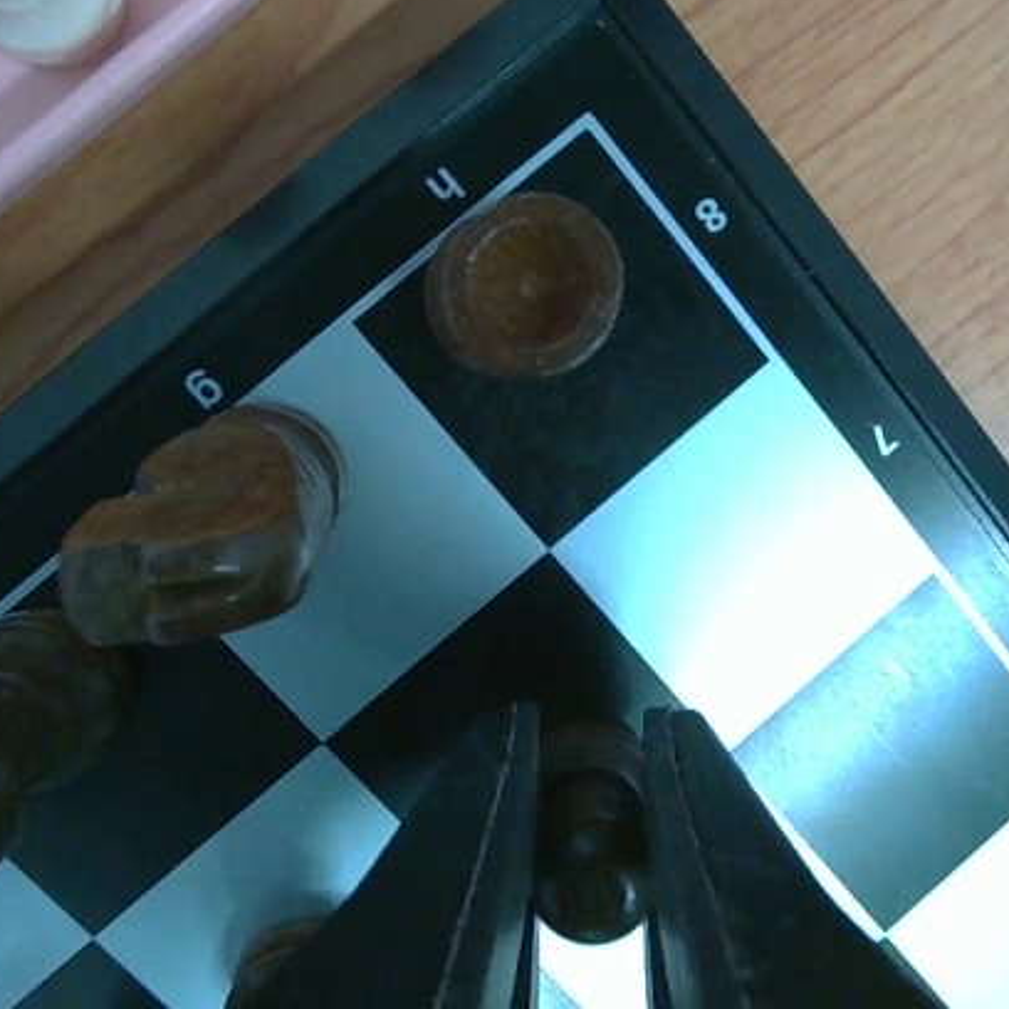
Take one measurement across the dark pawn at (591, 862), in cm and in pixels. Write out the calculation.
Physical size ≈ 2.2 cm
Endpoints: (591, 723), (591, 943)
Size in pixels = 943 − 723 = 220 px
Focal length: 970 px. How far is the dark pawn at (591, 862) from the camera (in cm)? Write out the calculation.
Distance = focal length × physical size ÷ size in pixels = 970 × 2.2 ÷ 220 = 9.7 cm
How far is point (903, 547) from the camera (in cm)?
11.0
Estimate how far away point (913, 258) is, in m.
0.123
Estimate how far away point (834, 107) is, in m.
0.120
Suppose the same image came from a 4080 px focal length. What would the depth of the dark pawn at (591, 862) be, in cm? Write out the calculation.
Distance = focal length × physical size ÷ size in pixels = 4080 × 2.2 ÷ 220 = 40.8 cm
